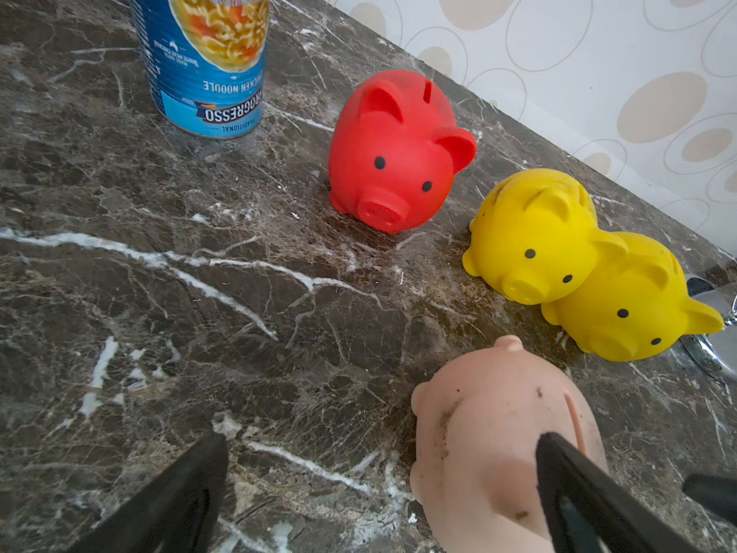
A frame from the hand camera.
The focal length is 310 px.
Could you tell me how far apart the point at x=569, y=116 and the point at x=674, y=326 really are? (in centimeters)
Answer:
approximately 38.8 centimeters
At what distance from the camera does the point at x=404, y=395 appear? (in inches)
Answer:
approximately 9.1 inches
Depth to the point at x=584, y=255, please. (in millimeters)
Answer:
approximately 232 millimeters
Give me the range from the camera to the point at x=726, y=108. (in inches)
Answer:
approximately 17.3 inches
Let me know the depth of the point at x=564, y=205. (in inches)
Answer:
approximately 8.5 inches
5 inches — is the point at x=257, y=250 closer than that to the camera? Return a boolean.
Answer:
false
